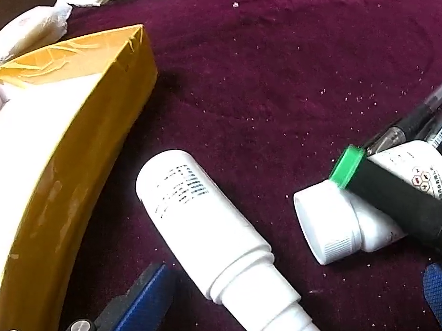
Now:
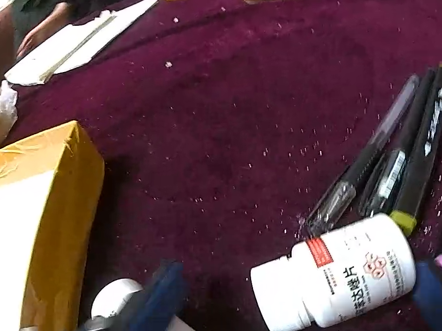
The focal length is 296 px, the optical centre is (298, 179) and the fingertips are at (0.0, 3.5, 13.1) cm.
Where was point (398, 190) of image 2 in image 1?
out of view
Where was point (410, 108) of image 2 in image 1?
out of view
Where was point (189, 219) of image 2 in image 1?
[237, 134]
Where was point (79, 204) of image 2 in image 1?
[127, 99]
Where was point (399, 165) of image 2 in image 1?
out of view
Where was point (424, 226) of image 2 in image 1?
out of view
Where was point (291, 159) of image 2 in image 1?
[347, 103]
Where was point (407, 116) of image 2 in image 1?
out of view
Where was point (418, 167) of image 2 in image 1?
out of view
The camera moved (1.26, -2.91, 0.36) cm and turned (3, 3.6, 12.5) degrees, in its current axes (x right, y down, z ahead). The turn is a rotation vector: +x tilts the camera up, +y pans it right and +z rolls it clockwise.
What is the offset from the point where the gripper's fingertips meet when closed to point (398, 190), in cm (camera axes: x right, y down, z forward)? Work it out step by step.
Match in image 1: out of view, so can't triangulate
Depth ≈ 13.7 cm
Right of the camera ≈ 4.8 cm
Down from the camera ≈ 0.6 cm
From the fingertips = (right, down, depth) − fingertips = (4.8, 0.6, 13.7) − (0.0, 3.5, 13.1) = (4.8, -2.9, 0.6) cm
Would closing now pinch that exact spot? no
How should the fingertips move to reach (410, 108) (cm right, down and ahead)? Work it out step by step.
Match in image 1: out of view, so can't triangulate
Depth ≈ 17.6 cm
Right of the camera ≈ 7.1 cm
Down from the camera ≈ -4.5 cm
From the fingertips = (right, down, depth) − fingertips = (7.1, -4.5, 17.6) − (0.0, 3.5, 13.1) = (7.1, -8.0, 4.5) cm
Would closing now pinch that exact spot? no
